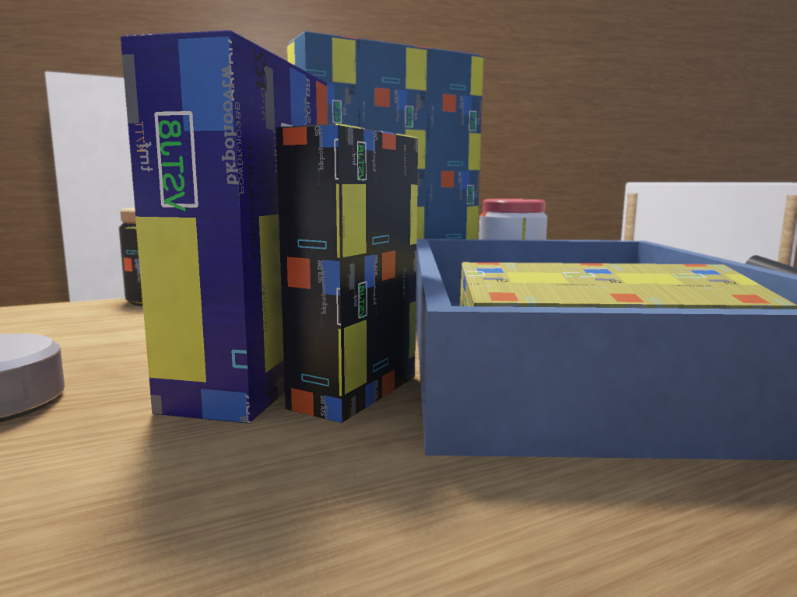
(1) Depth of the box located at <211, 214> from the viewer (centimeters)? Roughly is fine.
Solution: The box located at <211, 214> sits about 30 centimetres away.
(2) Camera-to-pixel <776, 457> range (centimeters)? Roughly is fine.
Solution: Maybe 28 centimetres.
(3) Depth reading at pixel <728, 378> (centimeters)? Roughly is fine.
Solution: Roughly 28 centimetres.
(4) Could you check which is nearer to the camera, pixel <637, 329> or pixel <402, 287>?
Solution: Pixel <637, 329> is nearer the lens.
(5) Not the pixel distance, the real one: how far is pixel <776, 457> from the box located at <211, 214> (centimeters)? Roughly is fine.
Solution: Around 32 centimetres, point to point.
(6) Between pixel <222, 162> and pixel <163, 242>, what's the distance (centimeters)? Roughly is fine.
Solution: It's about 6 centimetres.
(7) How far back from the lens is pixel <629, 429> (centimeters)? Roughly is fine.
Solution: It's 28 centimetres away.
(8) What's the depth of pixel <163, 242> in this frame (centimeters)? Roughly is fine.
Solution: 31 centimetres from the camera.
